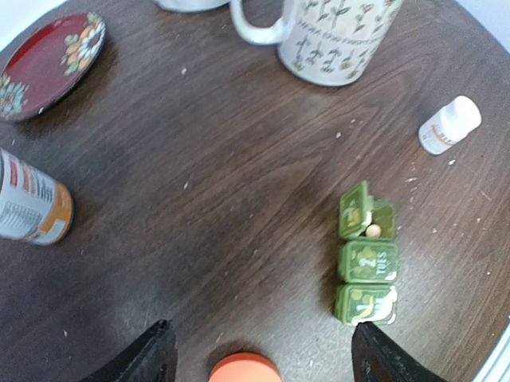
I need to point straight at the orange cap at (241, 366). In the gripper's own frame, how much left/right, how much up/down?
Left 1.5cm; down 7.3cm
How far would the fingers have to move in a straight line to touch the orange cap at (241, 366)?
Roughly 8.0cm
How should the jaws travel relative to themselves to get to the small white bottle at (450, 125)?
Right 15.4cm; up 6.8cm; forward 12.7cm
